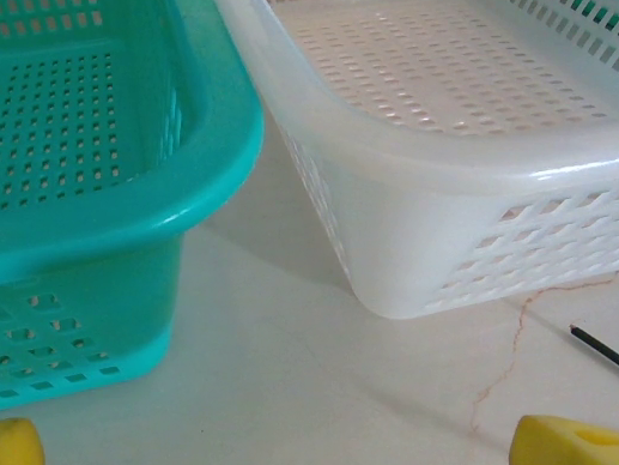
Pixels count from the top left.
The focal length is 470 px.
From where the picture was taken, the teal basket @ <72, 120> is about 27.4 centimetres away.
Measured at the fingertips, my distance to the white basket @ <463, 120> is 22.8 centimetres.
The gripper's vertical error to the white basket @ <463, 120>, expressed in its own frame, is 3.3 centimetres up.
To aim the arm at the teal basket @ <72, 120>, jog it 11.7 centimetres left and 3.0 centimetres up.
